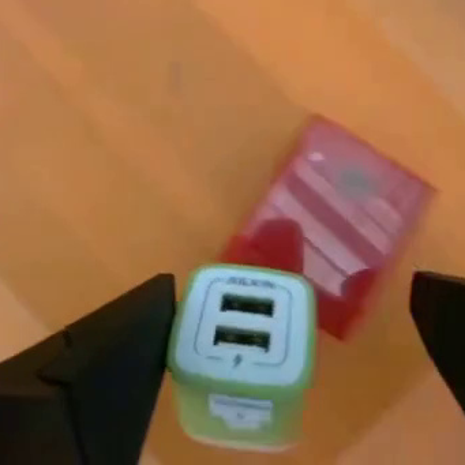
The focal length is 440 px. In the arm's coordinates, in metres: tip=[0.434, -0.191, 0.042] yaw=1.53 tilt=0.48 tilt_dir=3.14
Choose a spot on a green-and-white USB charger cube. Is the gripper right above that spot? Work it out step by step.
Green-and-white USB charger cube: at (235, 349)
Spot straight below the gripper: (299, 292)
Gap right in the picture ~ -0.015 m
Gap up in the picture ~ -0.011 m
Picture right, in the arm's axes = (cos(yaw), sin(yaw)) = (cos(1.53), sin(1.53)) = (0.041, 0.999)
Picture up, in the arm's axes = (-sin(yaw), cos(yaw)) = (-0.999, 0.041)
Move = gap right * picture right + gap up * picture up = -0.015 * (0.041, 0.999) + (-0.011) * (-0.999, 0.041) = (0.010, -0.015) m
Goal = tip + move = (0.434, -0.191) + (0.010, -0.015) = (0.444, -0.206) m
Length of the move = sqrt(0.010**2 + (-0.015)**2) = 0.018 m
Lined up (within 0.02 m)? 0.018 < 0.02, so yes
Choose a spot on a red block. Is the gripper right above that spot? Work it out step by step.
Red block: at (348, 227)
Spot straight below the gripper: (299, 292)
Gap right in the picture ~ 0.017 m
Gap up in the picture ~ 0.019 m
Picture right, in the arm's axes = (cos(yaw), sin(yaw)) = (cos(1.53), sin(1.53)) = (0.041, 0.999)
Picture up, in the arm's axes = (-sin(yaw), cos(yaw)) = (-0.999, 0.041)
Move = gap right * picture right + gap up * picture up = 0.017 * (0.041, 0.999) + 0.019 * (-0.999, 0.041) = (-0.018, 0.018) m
Goal = tip + move = (0.434, -0.191) + (-0.018, 0.018) = (0.416, -0.173) m
Length of the move = sqrt((-0.018)**2 + 0.018**2) = 0.025 m
Lined up (within 0.02 m)? 0.025 >= 0.02, so no
